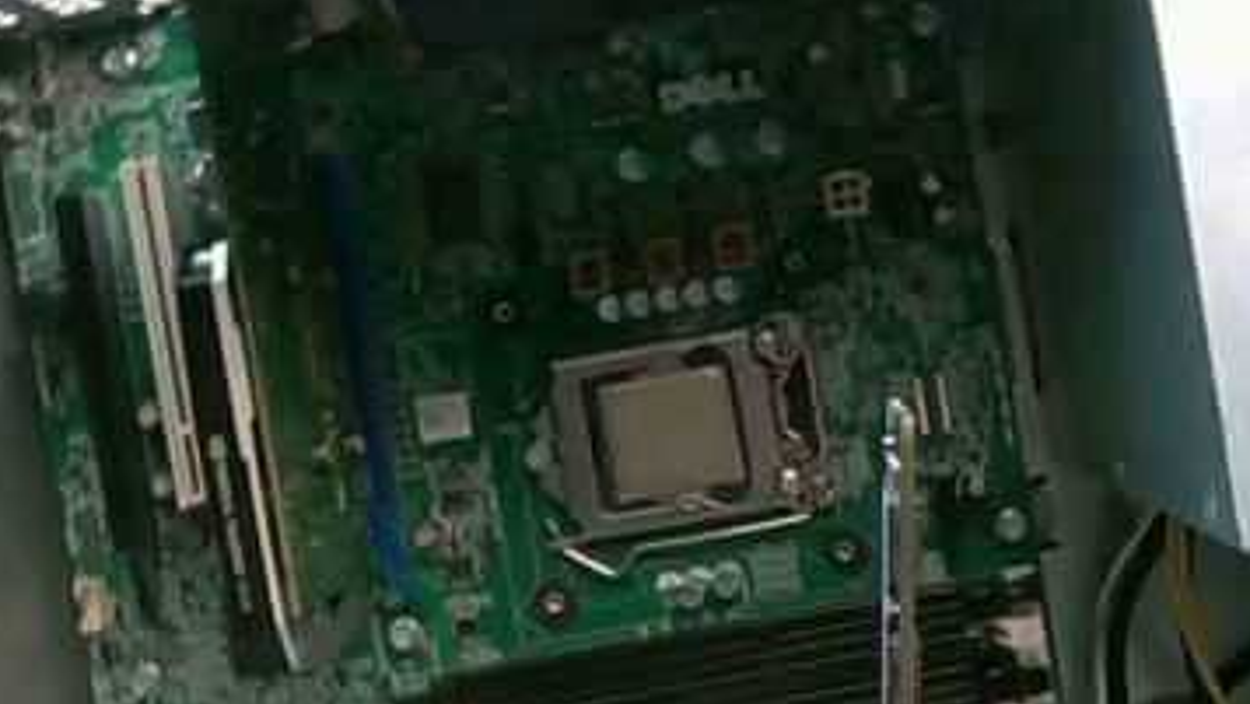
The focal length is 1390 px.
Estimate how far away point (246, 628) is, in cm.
28.4
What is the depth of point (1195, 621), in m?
0.335
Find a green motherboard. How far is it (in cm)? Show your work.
Pixel: (572, 313)
Opposite edges: (62, 489), (1007, 347)
Size in the image = √((1007 - 62)² + (489 - 347)²) = 956 px
Physical size ≈ 24.3 cm
Depth = focal length · physical size / size in the image = 1390 · 24.3 / 956 = 35.3 cm
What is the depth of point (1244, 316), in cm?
21.6
